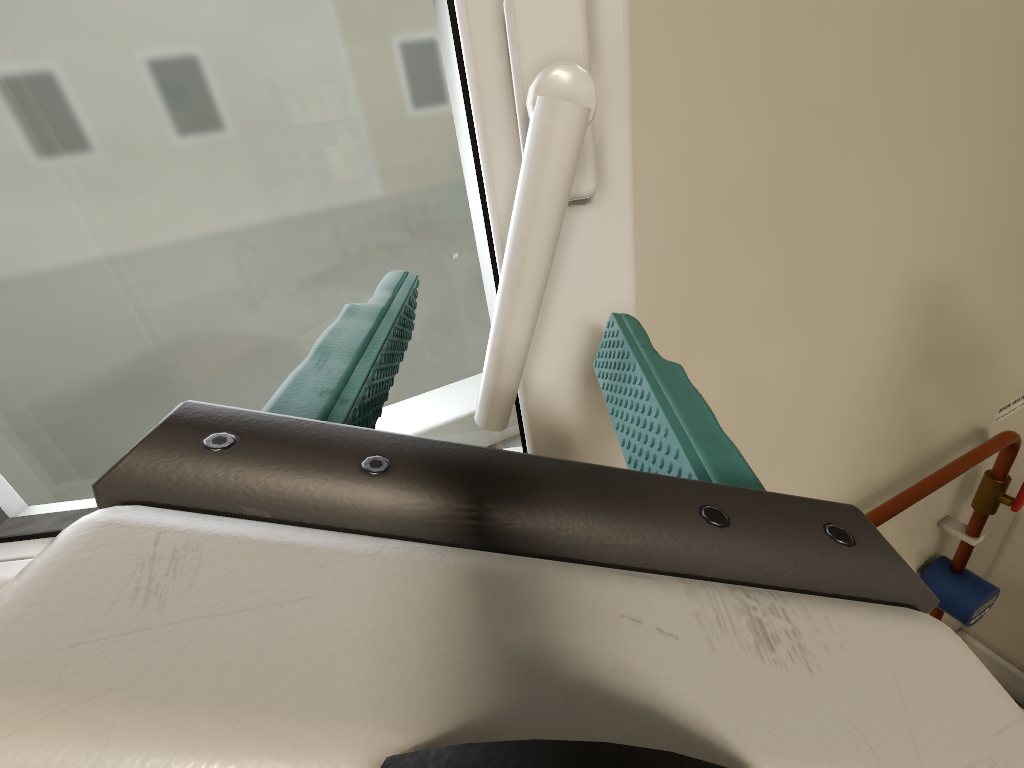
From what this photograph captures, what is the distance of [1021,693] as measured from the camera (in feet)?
4.331

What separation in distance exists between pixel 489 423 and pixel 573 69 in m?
0.125

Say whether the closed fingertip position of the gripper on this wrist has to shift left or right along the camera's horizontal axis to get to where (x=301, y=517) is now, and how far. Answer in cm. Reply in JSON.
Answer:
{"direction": "left", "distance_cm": 2.5}

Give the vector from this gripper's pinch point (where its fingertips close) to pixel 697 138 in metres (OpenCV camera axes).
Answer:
(0.148, -0.172, 0.205)

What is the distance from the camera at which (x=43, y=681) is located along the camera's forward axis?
38 millimetres

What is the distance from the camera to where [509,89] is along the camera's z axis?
183mm

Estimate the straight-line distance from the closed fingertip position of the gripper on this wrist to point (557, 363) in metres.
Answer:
0.062

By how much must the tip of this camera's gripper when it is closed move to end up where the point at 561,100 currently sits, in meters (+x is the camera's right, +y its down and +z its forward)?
(0.015, -0.059, -0.043)

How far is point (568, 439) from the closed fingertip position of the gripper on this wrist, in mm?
100

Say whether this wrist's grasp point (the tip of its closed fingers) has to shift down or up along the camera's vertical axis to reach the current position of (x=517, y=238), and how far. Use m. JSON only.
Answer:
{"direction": "up", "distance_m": 0.025}

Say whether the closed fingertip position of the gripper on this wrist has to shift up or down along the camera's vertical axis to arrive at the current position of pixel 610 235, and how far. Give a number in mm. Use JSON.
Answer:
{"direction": "up", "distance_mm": 41}

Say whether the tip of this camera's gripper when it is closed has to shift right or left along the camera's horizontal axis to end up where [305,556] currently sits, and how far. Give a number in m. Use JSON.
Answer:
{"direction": "left", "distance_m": 0.022}

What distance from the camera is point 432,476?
0.069 m

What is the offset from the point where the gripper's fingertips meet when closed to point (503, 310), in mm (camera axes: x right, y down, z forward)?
(-3, -3, -9)

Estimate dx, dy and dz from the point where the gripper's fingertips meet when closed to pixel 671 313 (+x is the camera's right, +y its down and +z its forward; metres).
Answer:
(0.147, -0.042, 0.268)

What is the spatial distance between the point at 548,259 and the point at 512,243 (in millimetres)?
13

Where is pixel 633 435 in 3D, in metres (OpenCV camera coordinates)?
(0.034, 0.015, 0.139)

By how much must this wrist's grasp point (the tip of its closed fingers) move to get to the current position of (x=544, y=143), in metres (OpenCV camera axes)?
(0.010, -0.049, -0.037)

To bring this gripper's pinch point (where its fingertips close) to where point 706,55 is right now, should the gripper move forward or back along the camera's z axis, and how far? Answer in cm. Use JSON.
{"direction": "forward", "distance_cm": 18.0}

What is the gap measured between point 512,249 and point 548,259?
0.013 m
